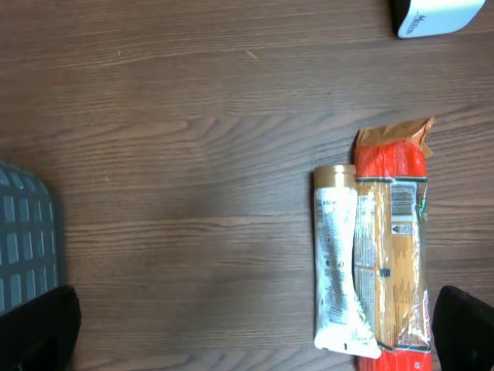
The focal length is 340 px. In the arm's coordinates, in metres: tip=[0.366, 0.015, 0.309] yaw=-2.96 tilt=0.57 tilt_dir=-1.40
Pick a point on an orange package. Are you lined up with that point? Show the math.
Orange package: at (392, 150)
Where the gripper would land: (248, 243)
Error right in the picture ~ 0.159 m
Error up in the picture ~ 0.105 m
Picture right, in the arm's axes = (cos(yaw), sin(yaw)) = (cos(-2.96), sin(-2.96)) = (-0.984, -0.181)
Picture up, in the arm's axes = (-sin(yaw), cos(yaw)) = (0.181, -0.984)
Move = error right * picture right + error up * picture up = 0.159 * (-0.984, -0.181) + 0.105 * (0.181, -0.984) = (-0.137, -0.132) m
Target = tip + move = (0.366, 0.015) + (-0.137, -0.132) = (0.229, -0.117) m
Distance to move = sqrt((-0.137)**2 + (-0.132)**2) = 0.190 m
Lined up (within 0.02 m)? 0.190 >= 0.02, so no
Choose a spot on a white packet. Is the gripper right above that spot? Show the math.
White packet: at (345, 335)
Where the gripper would land: (248, 243)
Error right in the picture ~ 0.105 m
Error up in the picture ~ -0.096 m
Picture right, in the arm's axes = (cos(yaw), sin(yaw)) = (cos(-2.96), sin(-2.96)) = (-0.984, -0.181)
Picture up, in the arm's axes = (-sin(yaw), cos(yaw)) = (0.181, -0.984)
Move = error right * picture right + error up * picture up = 0.105 * (-0.984, -0.181) + (-0.096) * (0.181, -0.984) = (-0.121, 0.075) m
Target = tip + move = (0.366, 0.015) + (-0.121, 0.075) = (0.245, 0.090) m
Distance to move = sqrt((-0.121)**2 + 0.075**2) = 0.142 m
Lined up (within 0.02 m)? 0.142 >= 0.02, so no
